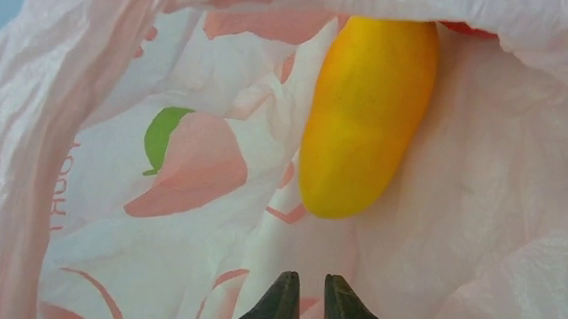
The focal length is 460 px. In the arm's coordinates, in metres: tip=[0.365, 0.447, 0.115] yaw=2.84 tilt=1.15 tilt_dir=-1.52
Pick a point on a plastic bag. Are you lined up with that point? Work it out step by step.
Plastic bag: at (551, 239)
Where the gripper would land if lowered straight down: (411, 289)
Error right in the picture: about 0.058 m
Error up in the picture: about 0.019 m
Picture right, in the arm's axes = (cos(yaw), sin(yaw)) = (cos(2.84), sin(2.84)) = (-0.955, 0.297)
Picture up, in the arm's axes = (-sin(yaw), cos(yaw)) = (-0.297, -0.955)
Move = error right * picture right + error up * picture up = 0.058 * (-0.955, 0.297) + 0.019 * (-0.297, -0.955) = (-0.061, -0.001) m
New position = tip + move = (0.365, 0.447) + (-0.061, -0.001) = (0.304, 0.446) m
Distance to move = sqrt((-0.061)^2 + (-0.001)^2) = 0.061 m
Lined up (within 0.02 m)? 0.061 >= 0.02, so no
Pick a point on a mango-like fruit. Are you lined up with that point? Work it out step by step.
Mango-like fruit: at (376, 80)
Where the gripper would land if lowered straight down: (411, 289)
Error right in the picture: about 0.014 m (measured parallel to the ground, though from here the point appears left of the landing spot)
Error up in the picture: about 0.076 m
Picture right, in the arm's axes = (cos(yaw), sin(yaw)) = (cos(2.84), sin(2.84)) = (-0.955, 0.297)
Picture up, in the arm's axes = (-sin(yaw), cos(yaw)) = (-0.297, -0.955)
Move = error right * picture right + error up * picture up = 0.014 * (-0.955, 0.297) + 0.076 * (-0.297, -0.955) = (-0.036, -0.068) m
New position = tip + move = (0.365, 0.447) + (-0.036, -0.068) = (0.329, 0.379) m
Distance to move = sqrt((-0.036)^2 + (-0.068)^2) = 0.077 m
Lined up (within 0.02 m)? 0.077 >= 0.02, so no
